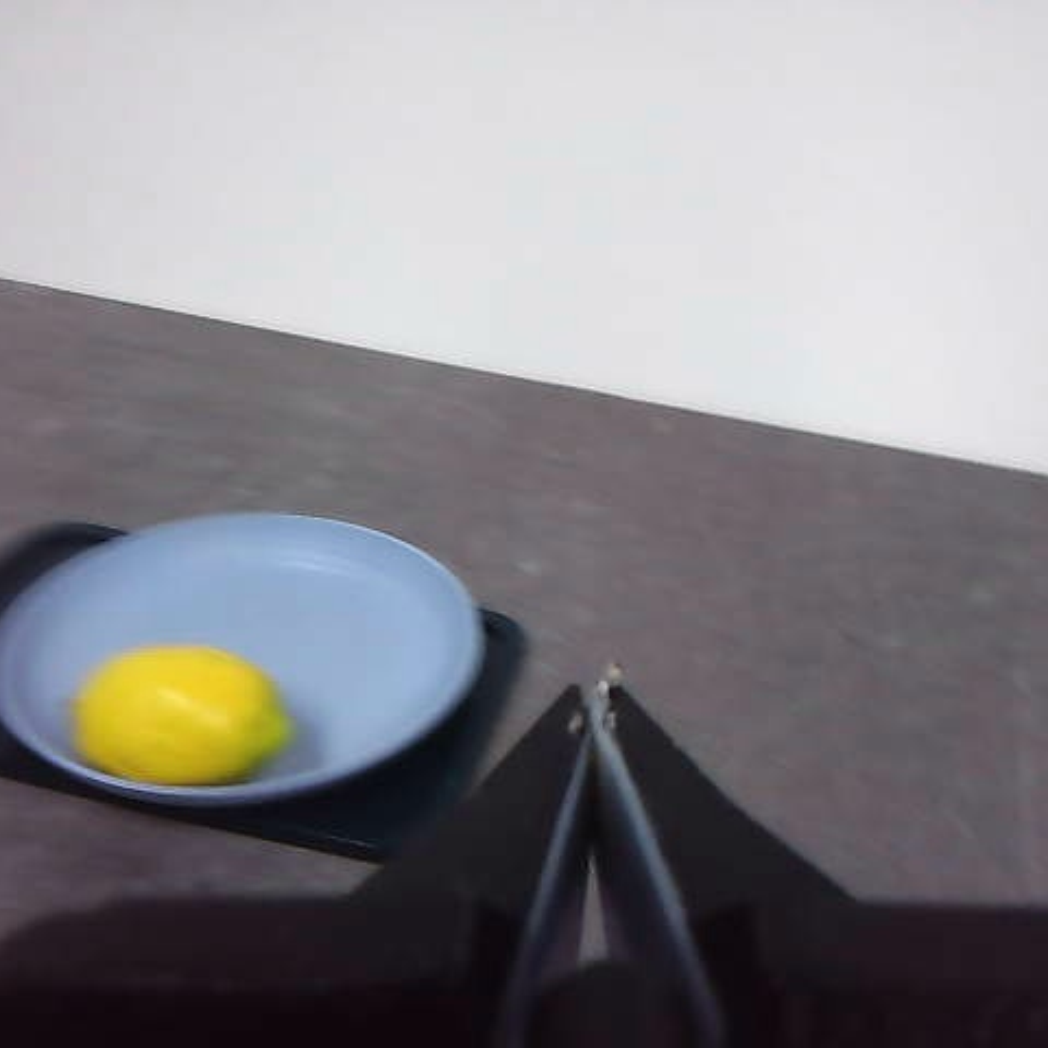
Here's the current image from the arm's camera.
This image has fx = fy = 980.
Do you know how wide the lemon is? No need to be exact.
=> Around 50 millimetres, I'd say.
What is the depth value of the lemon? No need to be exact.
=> 352 millimetres.
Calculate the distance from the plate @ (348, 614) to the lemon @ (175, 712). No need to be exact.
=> I get 137 millimetres.
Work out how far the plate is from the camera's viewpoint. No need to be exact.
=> Looks like 485 millimetres.
